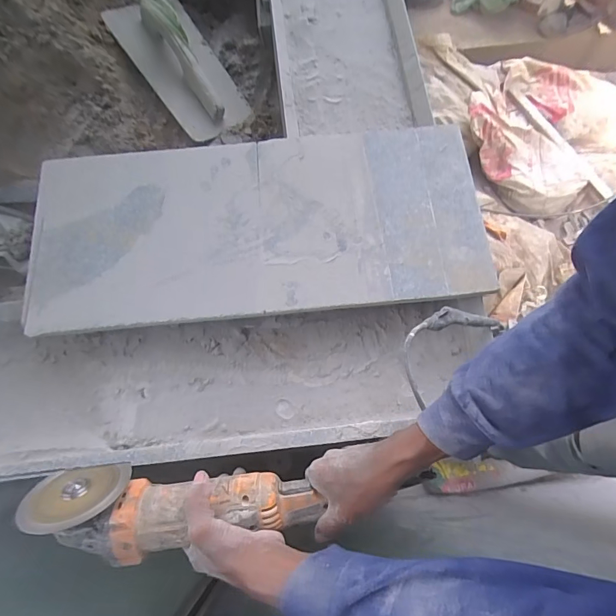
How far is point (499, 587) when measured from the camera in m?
0.287

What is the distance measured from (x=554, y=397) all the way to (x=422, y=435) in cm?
11.8

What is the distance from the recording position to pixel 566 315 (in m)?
0.320

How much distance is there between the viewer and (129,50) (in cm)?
70.3

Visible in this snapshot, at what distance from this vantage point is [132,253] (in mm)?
509

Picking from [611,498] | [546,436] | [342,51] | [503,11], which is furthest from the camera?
[503,11]

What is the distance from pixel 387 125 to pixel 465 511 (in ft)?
2.658

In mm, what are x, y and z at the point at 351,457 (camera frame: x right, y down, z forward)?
(46, 159, 420)

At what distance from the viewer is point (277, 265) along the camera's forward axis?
508 millimetres

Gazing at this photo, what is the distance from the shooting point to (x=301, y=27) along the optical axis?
673 millimetres

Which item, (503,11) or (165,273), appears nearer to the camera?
(165,273)

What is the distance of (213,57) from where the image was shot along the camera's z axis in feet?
2.470

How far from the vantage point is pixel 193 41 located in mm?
732

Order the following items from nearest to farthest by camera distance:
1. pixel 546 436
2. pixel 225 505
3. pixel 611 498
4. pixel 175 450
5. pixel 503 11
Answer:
pixel 546 436
pixel 225 505
pixel 175 450
pixel 611 498
pixel 503 11

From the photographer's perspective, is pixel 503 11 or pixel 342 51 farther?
pixel 503 11

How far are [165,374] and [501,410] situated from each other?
403mm

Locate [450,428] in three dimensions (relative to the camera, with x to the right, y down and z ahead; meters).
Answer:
(0.132, 0.112, 0.368)

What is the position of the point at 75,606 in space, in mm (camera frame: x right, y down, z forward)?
(-320, 410, 544)

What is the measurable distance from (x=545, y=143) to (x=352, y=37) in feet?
3.634

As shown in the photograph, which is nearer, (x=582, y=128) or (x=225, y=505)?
(x=225, y=505)

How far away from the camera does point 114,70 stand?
685mm

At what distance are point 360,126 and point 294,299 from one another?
33.3 cm

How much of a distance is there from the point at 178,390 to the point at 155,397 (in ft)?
0.103
